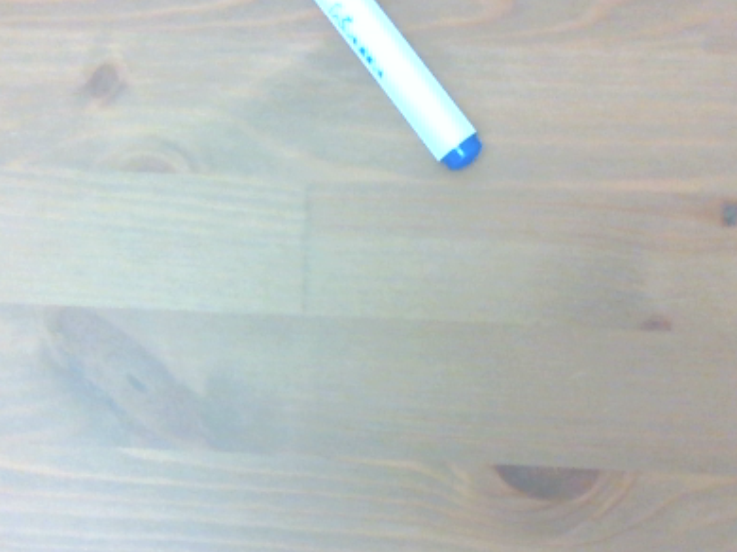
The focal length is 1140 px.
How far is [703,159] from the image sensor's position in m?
0.389

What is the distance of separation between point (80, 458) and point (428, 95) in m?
0.162

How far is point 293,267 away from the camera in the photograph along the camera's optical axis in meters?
0.376

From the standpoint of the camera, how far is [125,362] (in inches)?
14.57

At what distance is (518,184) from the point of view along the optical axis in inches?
15.10

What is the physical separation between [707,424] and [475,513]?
0.081 meters

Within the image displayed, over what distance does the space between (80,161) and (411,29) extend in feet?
0.386

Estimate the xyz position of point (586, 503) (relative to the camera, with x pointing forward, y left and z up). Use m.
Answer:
(0.378, -0.071, -0.074)

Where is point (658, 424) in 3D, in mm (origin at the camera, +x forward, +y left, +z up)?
(381, -94, -48)

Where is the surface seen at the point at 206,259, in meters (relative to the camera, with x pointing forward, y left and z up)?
(0.375, 0.053, 0.005)

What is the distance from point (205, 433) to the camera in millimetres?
370

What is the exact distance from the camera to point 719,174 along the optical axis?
1.275ft

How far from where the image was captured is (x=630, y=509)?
1.242 ft

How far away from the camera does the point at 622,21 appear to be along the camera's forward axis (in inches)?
15.35

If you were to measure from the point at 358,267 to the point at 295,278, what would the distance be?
0.021m

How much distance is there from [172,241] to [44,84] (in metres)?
0.067

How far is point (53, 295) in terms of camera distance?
370 millimetres

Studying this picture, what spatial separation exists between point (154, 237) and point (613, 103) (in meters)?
0.157
